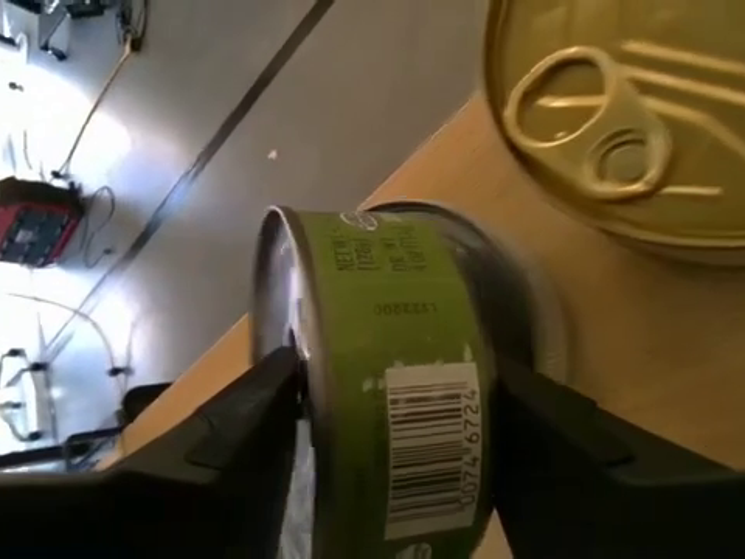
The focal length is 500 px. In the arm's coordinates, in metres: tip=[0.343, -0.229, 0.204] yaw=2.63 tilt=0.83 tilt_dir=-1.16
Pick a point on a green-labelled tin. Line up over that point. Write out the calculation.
Green-labelled tin: pixel (395, 373)
Spot straight below the gripper: (524, 354)
Offset right in the picture ≈ 0.018 m (as if seen from straight overhead; perspective puts the point's pixel left of the landing spot)
Offset up in the picture ≈ 0.001 m
Picture right, in the arm's axes = (cos(yaw), sin(yaw)) = (cos(2.63), sin(2.63)) = (-0.872, 0.490)
Picture up, in the arm's axes = (-sin(yaw), cos(yaw)) = (-0.490, -0.872)
Move = offset right × picture right + offset up × picture up = 0.018 × (-0.872, 0.490) + 0.001 × (-0.490, -0.872) = (-0.016, 0.008) m
Target = tip + move = (0.343, -0.229) + (-0.016, 0.008) = (0.327, -0.221) m
Distance to move = √((-0.016)² + 0.008²) = 0.018 m
Already lined up (within 0.02 m)? 0.018 < 0.02, so yes
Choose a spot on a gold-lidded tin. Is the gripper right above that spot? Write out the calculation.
Gold-lidded tin: pixel (660, 115)
Spot straight below the gripper: (524, 354)
Offset right in the picture ≈ 0.053 m
Offset up in the picture ≈ 0.045 m
Picture right, in the arm's axes = (cos(yaw), sin(yaw)) = (cos(2.63), sin(2.63)) = (-0.872, 0.490)
Picture up, in the arm's axes = (-sin(yaw), cos(yaw)) = (-0.490, -0.872)
Move = offset right × picture right + offset up × picture up = 0.053 × (-0.872, 0.490) + 0.045 × (-0.490, -0.872) = (-0.068, -0.013) m
Target = tip + move = (0.343, -0.229) + (-0.068, -0.013) = (0.275, -0.242) m
Distance to move = √((-0.068)² + (-0.013)²) = 0.069 m
Lined up (within 0.02 m)? 0.069 ≥ 0.02, so no
